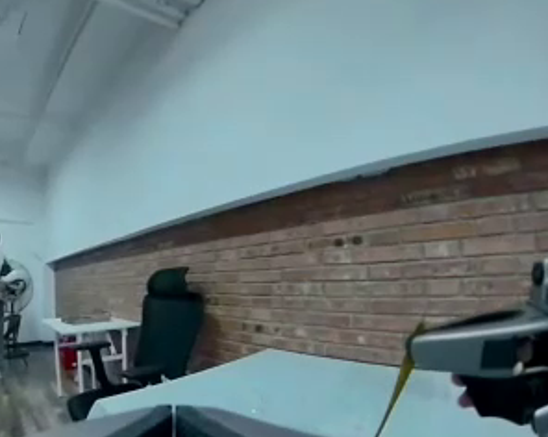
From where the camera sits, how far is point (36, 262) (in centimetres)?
306.1

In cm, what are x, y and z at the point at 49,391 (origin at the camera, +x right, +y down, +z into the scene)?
(-190.8, 152.8, 161.0)

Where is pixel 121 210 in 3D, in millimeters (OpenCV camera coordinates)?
(-1108, -95, 1873)

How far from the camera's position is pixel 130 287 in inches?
75.51

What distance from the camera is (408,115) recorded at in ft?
2.942

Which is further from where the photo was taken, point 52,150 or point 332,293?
point 52,150

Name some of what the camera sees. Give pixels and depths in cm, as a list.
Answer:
- black chair [163,323]: 133.8 cm

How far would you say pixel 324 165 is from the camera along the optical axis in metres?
1.037

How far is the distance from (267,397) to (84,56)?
294.9 cm

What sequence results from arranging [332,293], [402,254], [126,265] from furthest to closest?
1. [126,265]
2. [332,293]
3. [402,254]

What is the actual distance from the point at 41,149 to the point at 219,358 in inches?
154.61

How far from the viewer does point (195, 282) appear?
1.513m

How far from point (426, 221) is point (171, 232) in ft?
4.497

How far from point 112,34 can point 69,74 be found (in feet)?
2.251

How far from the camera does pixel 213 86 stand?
1.435 metres

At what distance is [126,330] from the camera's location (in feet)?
5.526

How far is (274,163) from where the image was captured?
3.803ft

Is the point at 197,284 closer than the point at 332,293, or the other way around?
the point at 332,293
